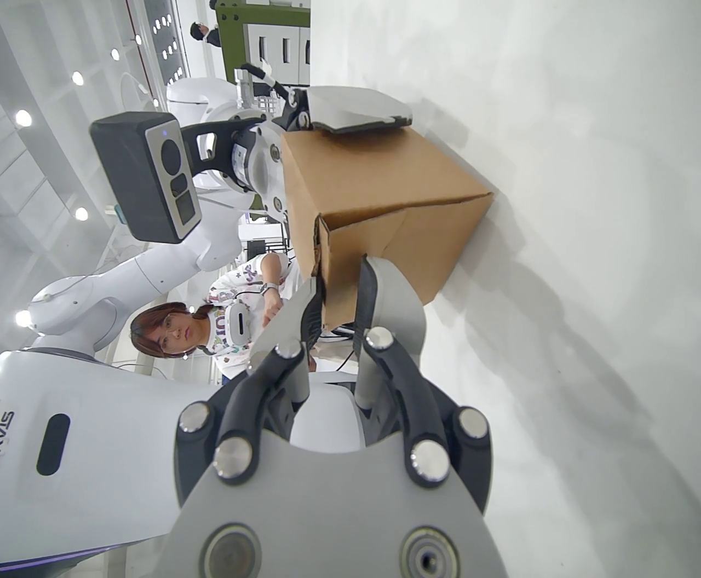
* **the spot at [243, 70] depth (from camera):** 199 mm
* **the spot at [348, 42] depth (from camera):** 267 mm
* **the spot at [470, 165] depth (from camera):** 130 mm
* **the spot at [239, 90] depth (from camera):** 208 mm
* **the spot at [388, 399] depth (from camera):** 77 mm
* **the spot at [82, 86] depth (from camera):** 4251 mm
